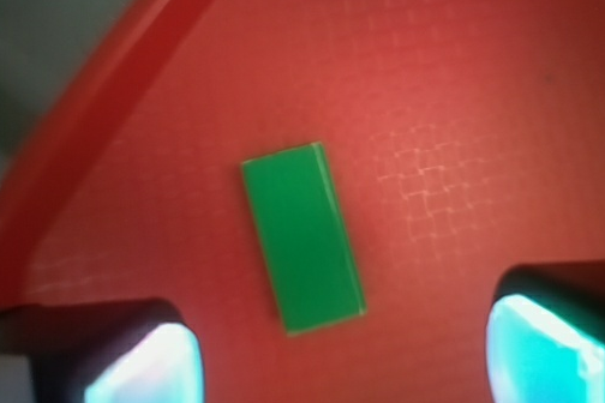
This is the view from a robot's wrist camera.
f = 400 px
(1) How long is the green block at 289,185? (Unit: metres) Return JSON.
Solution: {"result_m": 0.062}
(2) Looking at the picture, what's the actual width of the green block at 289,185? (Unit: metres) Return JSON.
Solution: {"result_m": 0.029}
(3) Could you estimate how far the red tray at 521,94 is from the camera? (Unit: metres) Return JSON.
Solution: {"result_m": 0.160}
